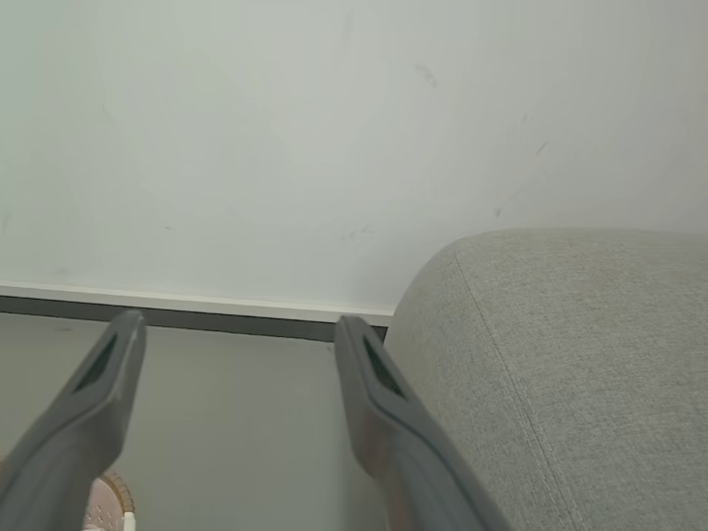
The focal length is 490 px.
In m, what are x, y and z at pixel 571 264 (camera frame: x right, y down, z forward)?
(0.163, 0.000, 0.413)

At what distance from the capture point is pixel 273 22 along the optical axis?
59.3 cm

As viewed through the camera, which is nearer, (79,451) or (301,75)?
(79,451)

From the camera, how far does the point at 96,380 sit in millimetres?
81

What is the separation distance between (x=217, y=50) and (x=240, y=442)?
515 millimetres

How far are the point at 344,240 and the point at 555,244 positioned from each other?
1.138ft

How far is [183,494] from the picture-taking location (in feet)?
1.795

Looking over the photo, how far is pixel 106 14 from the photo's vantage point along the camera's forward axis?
57.0cm

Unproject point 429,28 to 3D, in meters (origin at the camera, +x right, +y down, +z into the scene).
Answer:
(0.084, -0.277, 0.610)

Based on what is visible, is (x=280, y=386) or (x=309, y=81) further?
(x=280, y=386)

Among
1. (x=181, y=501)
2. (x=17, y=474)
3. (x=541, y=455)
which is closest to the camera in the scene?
(x=17, y=474)

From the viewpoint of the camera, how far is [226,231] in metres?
0.724

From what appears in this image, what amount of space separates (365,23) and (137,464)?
61.7 centimetres

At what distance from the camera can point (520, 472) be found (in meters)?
0.277

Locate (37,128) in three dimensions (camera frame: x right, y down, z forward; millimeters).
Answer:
(-452, -203, 628)

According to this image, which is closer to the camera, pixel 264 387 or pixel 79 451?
pixel 79 451

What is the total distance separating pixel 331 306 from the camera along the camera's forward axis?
79.6 cm

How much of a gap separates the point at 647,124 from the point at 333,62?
0.394 metres

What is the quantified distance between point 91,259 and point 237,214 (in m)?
0.268

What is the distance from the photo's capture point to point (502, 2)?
60.2cm

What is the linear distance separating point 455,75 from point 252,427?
52.7 centimetres

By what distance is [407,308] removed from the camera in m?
0.490

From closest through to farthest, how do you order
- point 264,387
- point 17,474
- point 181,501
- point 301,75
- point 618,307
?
point 17,474 < point 618,307 < point 181,501 < point 301,75 < point 264,387
